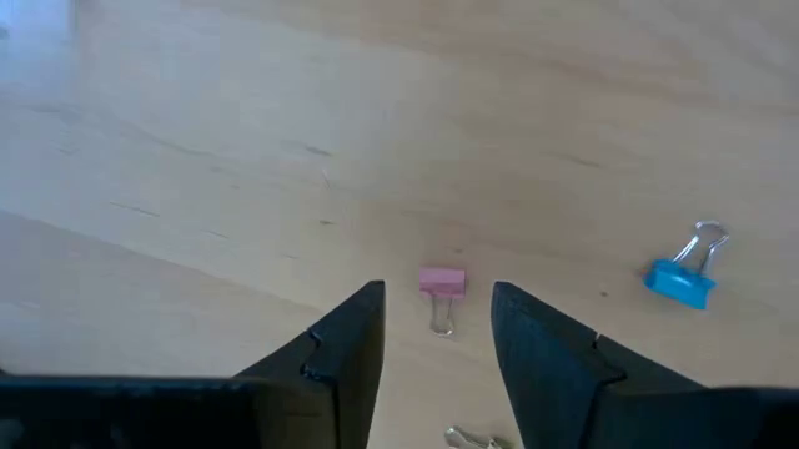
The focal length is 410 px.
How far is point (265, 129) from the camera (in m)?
0.142
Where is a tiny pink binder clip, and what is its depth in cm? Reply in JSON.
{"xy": [442, 281], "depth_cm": 14.1}
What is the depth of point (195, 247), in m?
0.163
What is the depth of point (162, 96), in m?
0.149
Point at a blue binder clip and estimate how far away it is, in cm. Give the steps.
Position in the image: (683, 284)
Edges: (673, 299), (705, 221)
Size in the image = sqrt((705 - 673)^2 + (299 - 221)^2) = 84 px
Actual size: about 2.5 cm
Distance = focal length * actual size / size in the image = 410 * 2.5 / 84 = 12.2 cm
